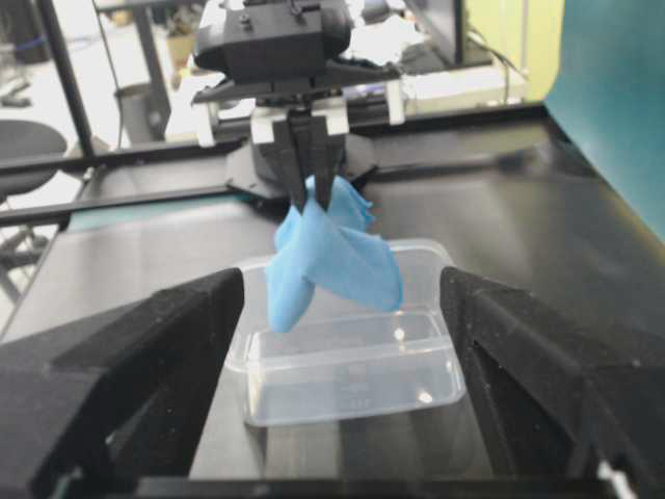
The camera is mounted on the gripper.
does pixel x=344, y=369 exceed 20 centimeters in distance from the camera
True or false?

true

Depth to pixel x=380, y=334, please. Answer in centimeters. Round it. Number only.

56

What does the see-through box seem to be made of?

Clear plastic

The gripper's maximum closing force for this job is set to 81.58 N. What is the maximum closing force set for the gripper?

The maximum closing force is set to 81.58 N.

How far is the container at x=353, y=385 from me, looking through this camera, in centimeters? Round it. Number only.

48

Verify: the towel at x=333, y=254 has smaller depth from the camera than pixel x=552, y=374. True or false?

false

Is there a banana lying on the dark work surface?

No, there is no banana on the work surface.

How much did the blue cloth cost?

The photo can't show that.

